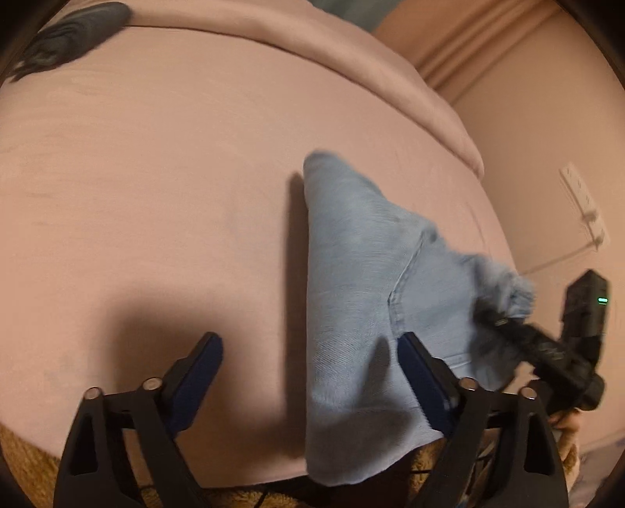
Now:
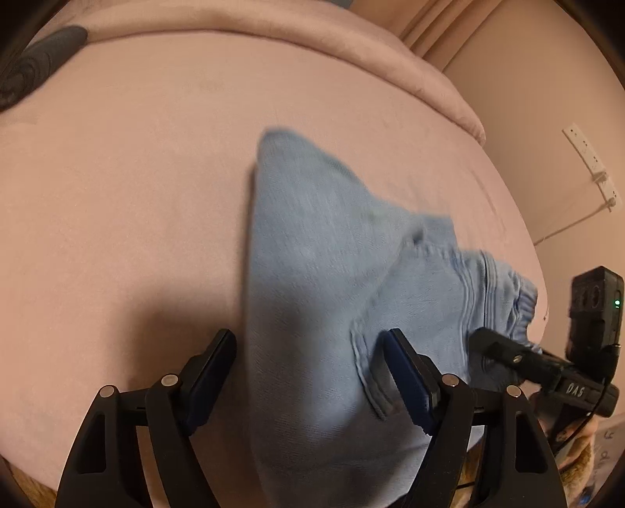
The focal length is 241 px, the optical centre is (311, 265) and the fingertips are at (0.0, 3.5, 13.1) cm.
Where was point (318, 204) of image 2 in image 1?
[361, 209]
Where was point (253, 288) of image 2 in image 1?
[312, 268]
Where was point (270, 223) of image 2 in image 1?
[327, 221]
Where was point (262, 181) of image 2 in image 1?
[317, 190]
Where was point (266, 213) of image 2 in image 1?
[323, 214]
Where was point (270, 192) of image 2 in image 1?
[324, 198]
